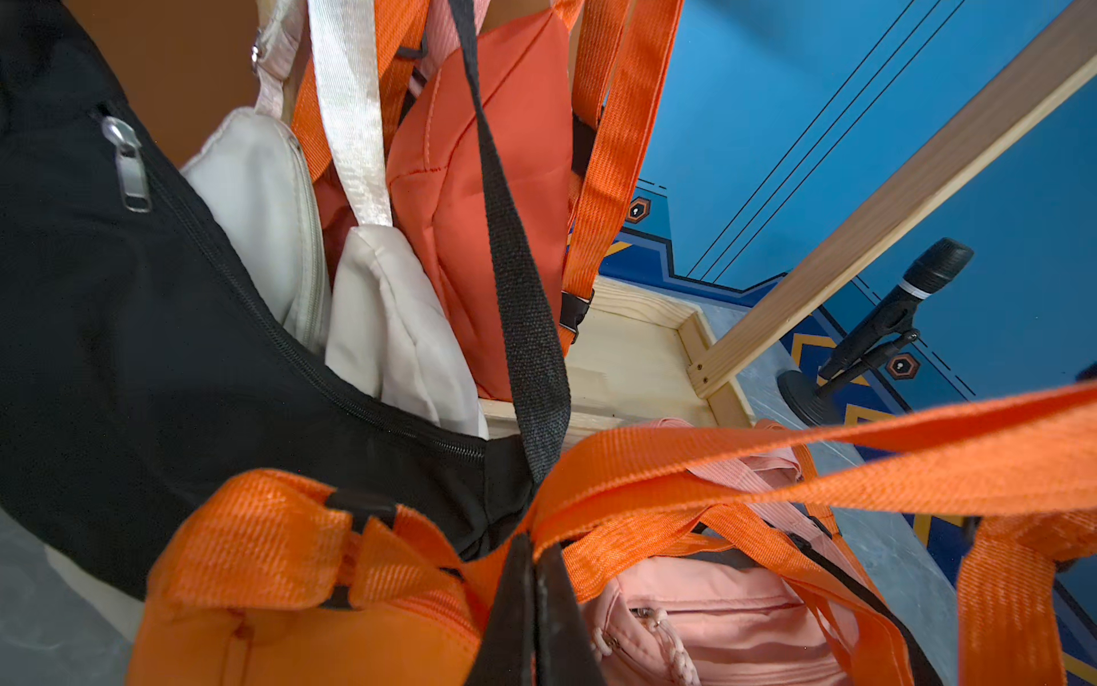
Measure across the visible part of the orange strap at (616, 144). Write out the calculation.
True size ≈ 3.8 cm
Edge pixels: (595, 139), (645, 153)
Size in pixels = √((645 − 595)² + (153 − 139)²) = 52 px
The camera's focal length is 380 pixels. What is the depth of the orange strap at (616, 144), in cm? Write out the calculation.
Distance = focal length × true size / size in pixels = 380 × 3.8 / 52 = 27.8 cm
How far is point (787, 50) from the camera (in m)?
0.476
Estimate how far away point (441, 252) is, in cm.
23.2
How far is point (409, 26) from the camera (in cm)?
20.8
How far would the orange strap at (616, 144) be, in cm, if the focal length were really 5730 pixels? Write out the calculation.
Distance = focal length × true size / size in pixels = 5730 × 3.8 / 52 = 418.7 cm
